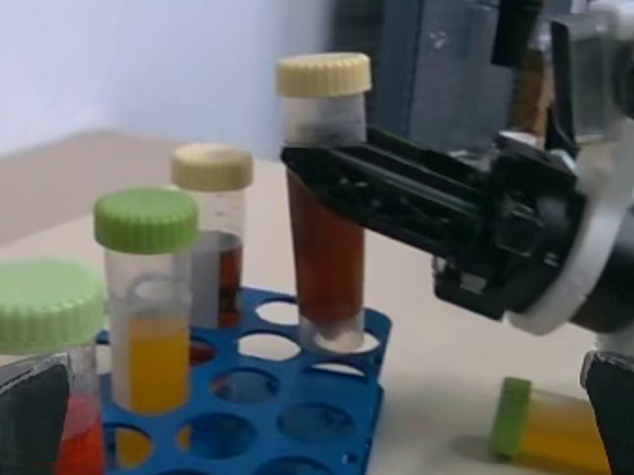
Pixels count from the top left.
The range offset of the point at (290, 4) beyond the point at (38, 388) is 105.9 cm.
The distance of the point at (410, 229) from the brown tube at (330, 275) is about 4.3 cm.
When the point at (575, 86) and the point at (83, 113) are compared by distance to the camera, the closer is the point at (575, 86).
